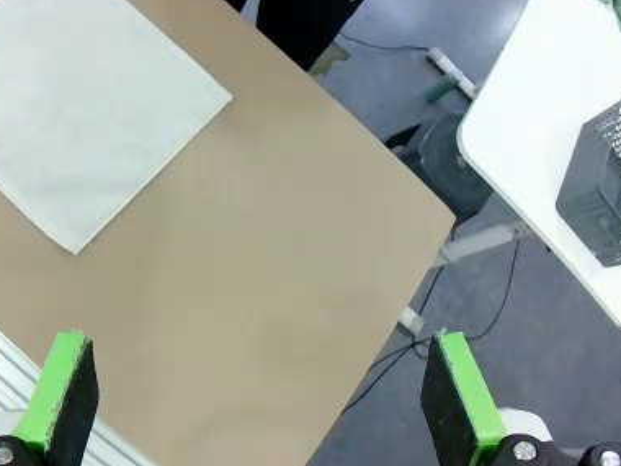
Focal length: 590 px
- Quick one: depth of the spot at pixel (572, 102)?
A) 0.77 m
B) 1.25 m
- B) 1.25 m
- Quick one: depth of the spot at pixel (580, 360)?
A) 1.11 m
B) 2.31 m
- B) 2.31 m
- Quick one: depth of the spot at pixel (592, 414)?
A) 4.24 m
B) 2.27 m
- B) 2.27 m
